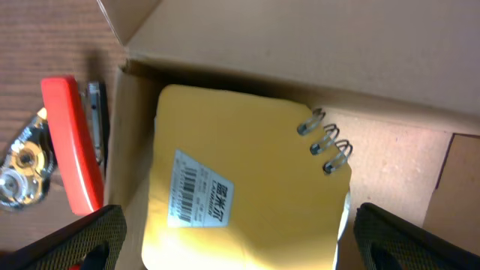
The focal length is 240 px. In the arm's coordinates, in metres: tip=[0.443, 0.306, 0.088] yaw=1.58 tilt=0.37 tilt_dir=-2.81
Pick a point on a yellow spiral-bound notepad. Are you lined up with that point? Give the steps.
Yellow spiral-bound notepad: pixel (245, 197)
Spot straight below the gripper: (237, 223)
Error right in the image ≈ 0.004 m
Error up in the image ≈ 0.011 m
Image right, in the arm's axes = (cos(yaw), sin(yaw)) = (cos(1.58), sin(1.58)) = (-0.009, 1.000)
Image up, in the arm's axes = (-sin(yaw), cos(yaw)) = (-1.000, -0.009)
Move = error right × image right + error up × image up = 0.004 × (-0.009, 1.000) + 0.011 × (-1.000, -0.009) = (-0.011, 0.004) m
Target = tip + move = (0.443, 0.306) + (-0.011, 0.004) = (0.432, 0.310) m
Distance to move = √((-0.011)² + 0.004²) = 0.012 m
Lined up (within 0.02 m)? 0.012 < 0.02, so yes
